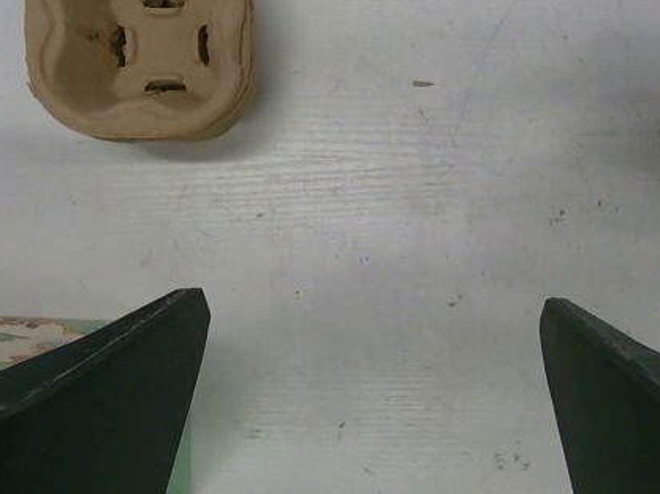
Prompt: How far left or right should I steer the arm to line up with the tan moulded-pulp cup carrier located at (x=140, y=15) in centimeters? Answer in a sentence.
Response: The sideways correction needed to align the end effector with the tan moulded-pulp cup carrier located at (x=140, y=15) is 13.5 centimetres left.

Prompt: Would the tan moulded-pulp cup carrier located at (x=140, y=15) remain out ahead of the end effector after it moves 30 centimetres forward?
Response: no

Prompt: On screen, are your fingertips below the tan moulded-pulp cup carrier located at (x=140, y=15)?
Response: Yes.

